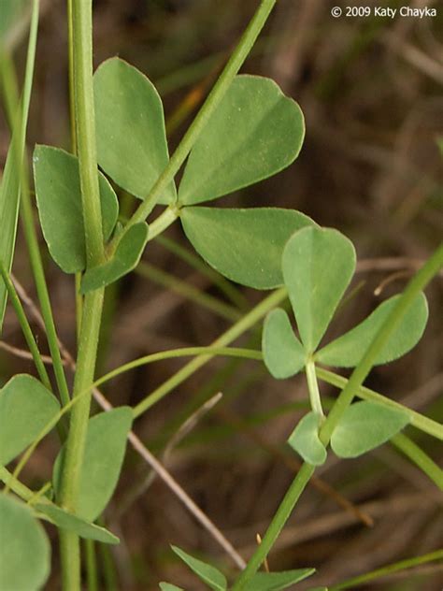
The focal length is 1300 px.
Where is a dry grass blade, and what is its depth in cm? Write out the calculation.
Position in the image: (143, 447)
Opposite edges: (11, 276), (241, 568)
Apparent size = √((241 − 11)² + (568 − 276)²) = 372 px
Real size ≈ 4.4 cm
Distance from the camera = focal length × real size / apparent size = 1300 × 4.4 / 372 = 15.4 cm
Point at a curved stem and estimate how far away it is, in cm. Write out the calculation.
Position in the image: (180, 354)
Opposite edges: (92, 384), (259, 351)
Apparent size = √((259 − 92)² + (384 − 351)²) = 170 px
Real size ≈ 1.5 cm
Distance from the camera = focal length × real size / apparent size = 1300 × 1.5 / 170 = 11.5 cm
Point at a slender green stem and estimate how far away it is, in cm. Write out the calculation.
Position in the image: (79, 432)
Opposite edges: (65, 586), (93, 292)
Apparent size = √((93 − 65)² + (586 − 292)²) = 295 px
Real size ≈ 2.7 cm
Distance from the camera = focal length × real size / apparent size = 1300 × 2.7 / 295 = 11.9 cm
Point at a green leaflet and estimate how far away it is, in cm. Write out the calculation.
Position in the image: (129, 129)
Opposite edges: (112, 58), (146, 194)
Apparent size = √((146 − 112)² + (194 − 58)²) = 140 px
Real size ≈ 1.3 cm
Distance from the camera = focal length × real size / apparent size = 1300 × 1.3 / 140 = 12.1 cm
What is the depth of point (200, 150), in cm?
12.2
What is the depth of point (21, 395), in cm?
11.8
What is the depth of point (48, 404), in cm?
12.0
